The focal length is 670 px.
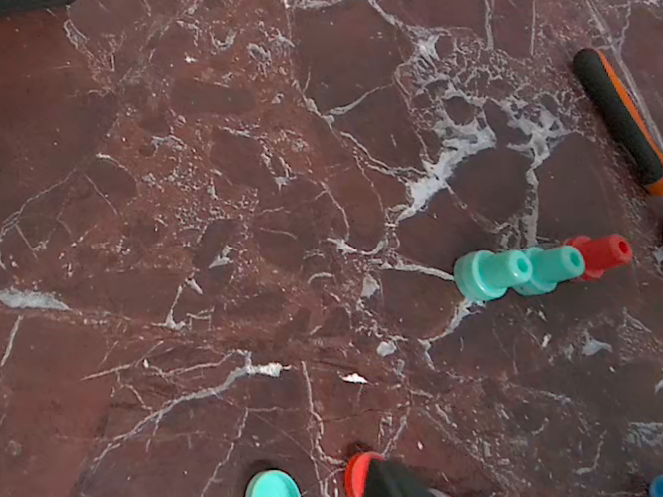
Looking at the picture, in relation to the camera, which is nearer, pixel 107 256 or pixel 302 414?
pixel 107 256

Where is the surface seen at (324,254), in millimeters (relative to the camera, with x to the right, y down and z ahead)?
(-7, 2, 404)

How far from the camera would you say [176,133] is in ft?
1.21

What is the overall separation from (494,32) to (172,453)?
1.232 ft

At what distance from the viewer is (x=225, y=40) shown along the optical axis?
1.313 ft

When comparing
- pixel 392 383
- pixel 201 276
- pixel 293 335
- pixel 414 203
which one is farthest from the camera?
pixel 414 203

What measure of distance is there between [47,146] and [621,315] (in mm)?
391

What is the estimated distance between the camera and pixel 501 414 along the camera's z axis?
0.45 m

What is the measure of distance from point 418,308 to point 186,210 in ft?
0.49

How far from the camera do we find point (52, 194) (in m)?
0.32

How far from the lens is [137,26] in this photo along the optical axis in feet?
1.21

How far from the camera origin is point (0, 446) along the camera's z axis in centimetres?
28.5

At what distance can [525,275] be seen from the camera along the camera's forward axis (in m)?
0.43

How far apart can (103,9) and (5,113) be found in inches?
3.42

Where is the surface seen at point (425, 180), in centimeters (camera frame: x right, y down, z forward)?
(5.6, -4.3, 46.3)

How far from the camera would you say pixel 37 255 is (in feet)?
1.01

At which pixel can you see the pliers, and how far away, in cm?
(630, 126), 56.4 cm

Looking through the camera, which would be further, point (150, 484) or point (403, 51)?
point (403, 51)
